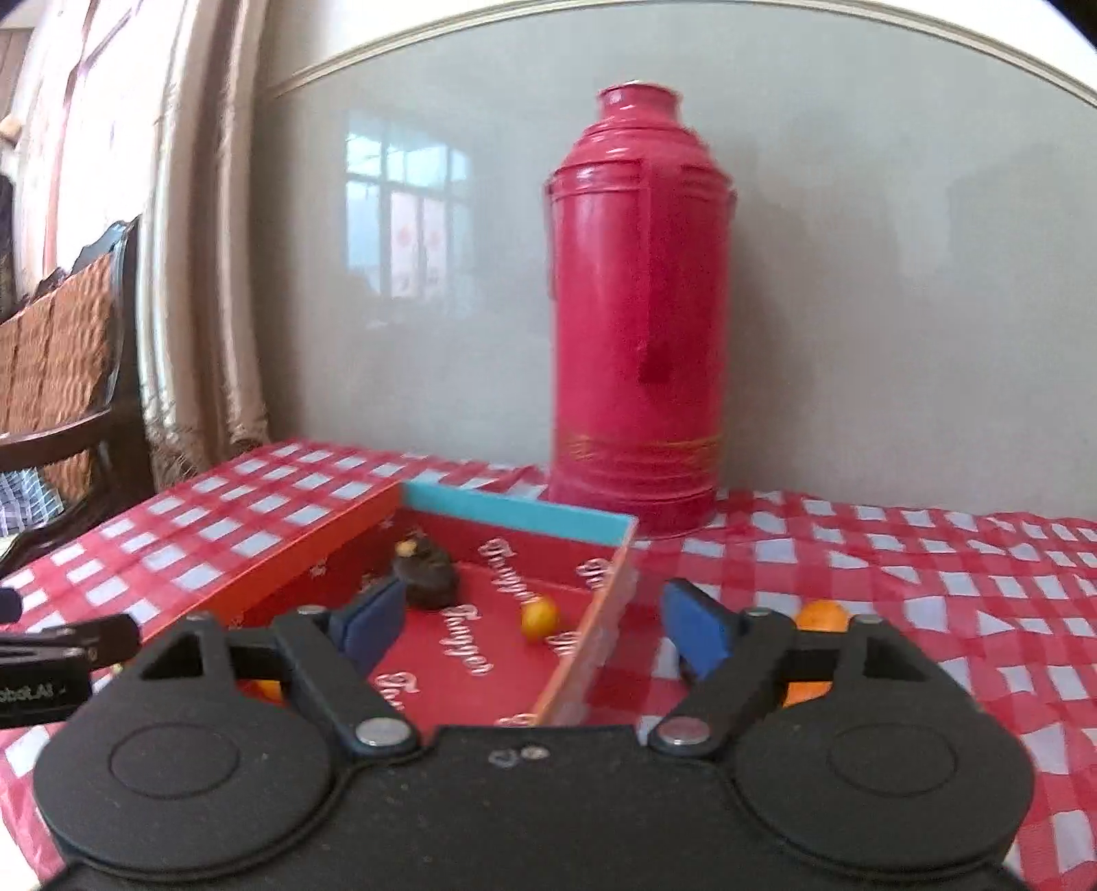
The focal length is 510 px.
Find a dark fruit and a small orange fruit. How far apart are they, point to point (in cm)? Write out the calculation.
Dark fruit: pixel (425, 572), depth ≈ 29.4 cm
Small orange fruit: pixel (537, 617), depth ≈ 26.5 cm
Offset across the image ≈ 6.9 cm
Depth offset = 29.4 - 26.5 = 2.9 cm
Straight-line distance = √(offset across the image² + depth offset²) = √(6.9² + 2.9²) = 7.5 cm
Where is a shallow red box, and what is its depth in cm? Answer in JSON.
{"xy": [481, 510], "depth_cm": 32.8}
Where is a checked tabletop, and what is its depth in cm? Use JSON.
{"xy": [925, 575], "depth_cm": 29.8}
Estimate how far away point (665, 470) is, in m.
0.369
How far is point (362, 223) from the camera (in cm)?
55.6
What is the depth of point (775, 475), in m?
0.474
